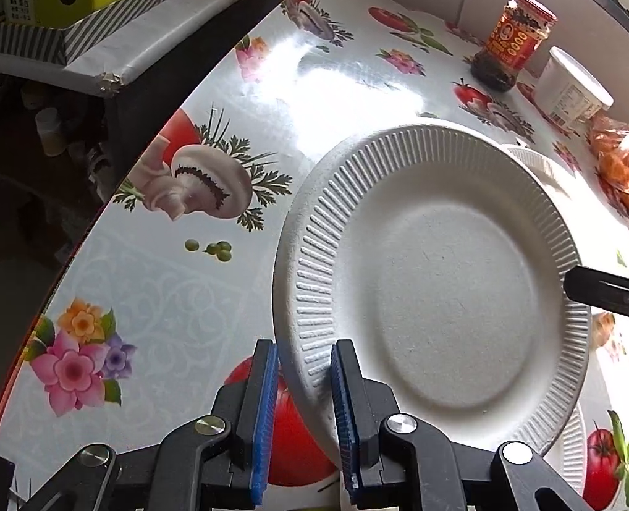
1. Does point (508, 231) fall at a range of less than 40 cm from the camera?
yes
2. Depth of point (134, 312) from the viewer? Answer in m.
0.169 m
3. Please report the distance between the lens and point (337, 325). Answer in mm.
136 mm
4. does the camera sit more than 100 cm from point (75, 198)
no
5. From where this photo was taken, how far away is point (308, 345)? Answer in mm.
124 mm
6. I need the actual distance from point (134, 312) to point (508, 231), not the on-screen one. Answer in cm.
19.4 cm
